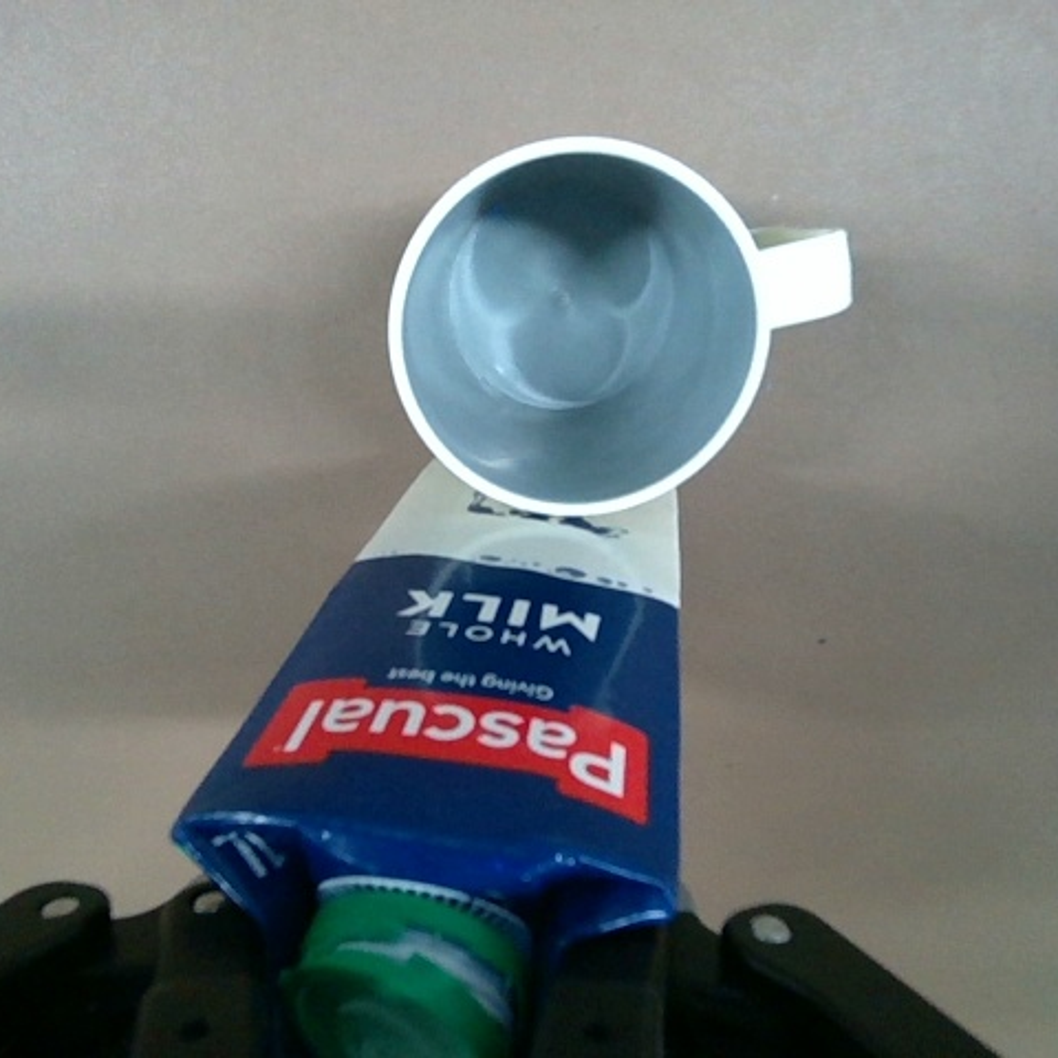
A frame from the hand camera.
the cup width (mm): 81
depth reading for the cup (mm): 273
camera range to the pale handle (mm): 196
